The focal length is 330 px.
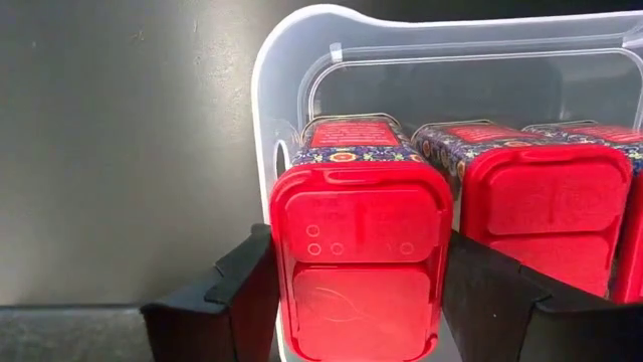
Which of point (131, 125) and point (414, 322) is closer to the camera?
point (414, 322)

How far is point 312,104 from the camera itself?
0.561 ft

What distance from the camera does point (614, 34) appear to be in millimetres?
156

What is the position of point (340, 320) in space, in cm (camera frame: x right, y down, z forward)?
(0.5, 4.0, 9.6)

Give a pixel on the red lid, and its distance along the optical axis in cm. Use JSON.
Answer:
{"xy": [301, 302], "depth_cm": 9.5}

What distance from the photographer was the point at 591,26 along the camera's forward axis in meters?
0.150

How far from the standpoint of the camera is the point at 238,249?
0.275 feet

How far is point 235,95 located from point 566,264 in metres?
0.160

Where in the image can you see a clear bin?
(291,60)

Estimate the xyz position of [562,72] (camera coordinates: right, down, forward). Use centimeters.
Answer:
(12.2, -5.7, 16.4)

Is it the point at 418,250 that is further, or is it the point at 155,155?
the point at 155,155

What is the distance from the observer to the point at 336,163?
0.088 metres

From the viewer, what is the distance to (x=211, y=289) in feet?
0.209

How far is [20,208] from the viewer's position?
0.636 feet

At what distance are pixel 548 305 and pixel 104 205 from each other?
0.218 meters

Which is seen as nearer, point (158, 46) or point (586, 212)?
point (586, 212)

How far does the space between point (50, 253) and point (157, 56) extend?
0.143 metres

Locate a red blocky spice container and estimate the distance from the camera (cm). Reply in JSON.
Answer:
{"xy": [360, 251], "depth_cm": 8.9}

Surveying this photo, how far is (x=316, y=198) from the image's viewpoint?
0.084 metres
